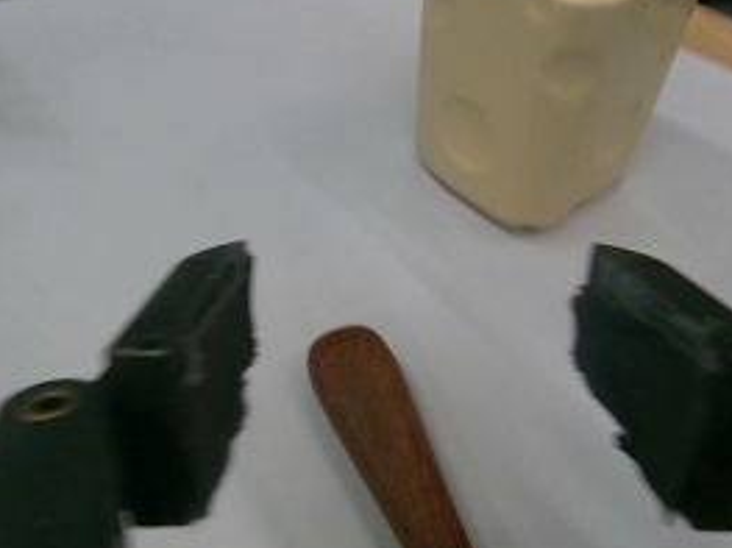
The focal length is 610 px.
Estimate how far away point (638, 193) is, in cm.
28.4
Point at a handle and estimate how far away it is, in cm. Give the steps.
Pixel: (363, 390)
Opposite edges: (366, 481), (430, 449)
Apparent size = √((430 − 366)² + (481 − 449)²) = 72 px
Real size ≈ 2.2 cm
Depth = focal length × real size / apparent size = 610 × 2.2 / 72 = 18.6 cm
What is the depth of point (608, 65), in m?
0.204
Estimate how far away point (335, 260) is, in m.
0.261
